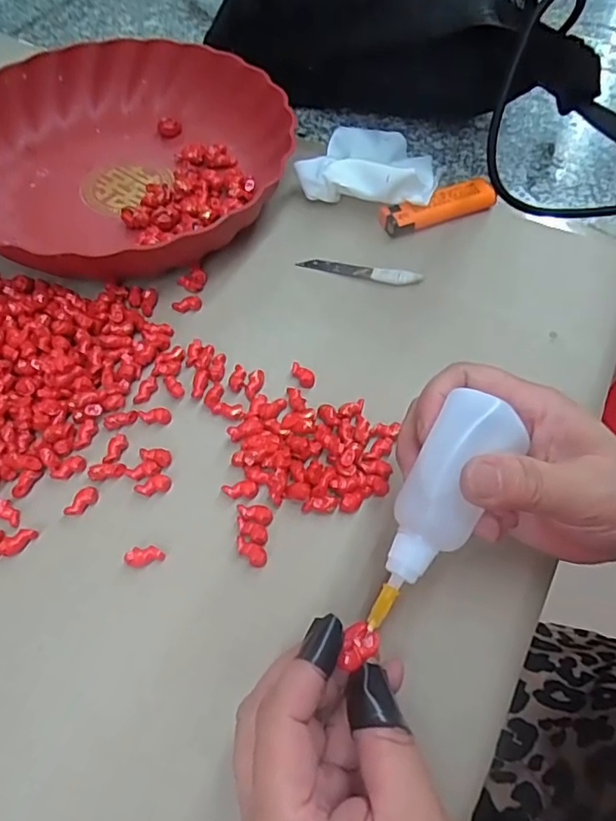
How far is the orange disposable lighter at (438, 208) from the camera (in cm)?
39.5
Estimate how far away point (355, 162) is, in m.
0.393
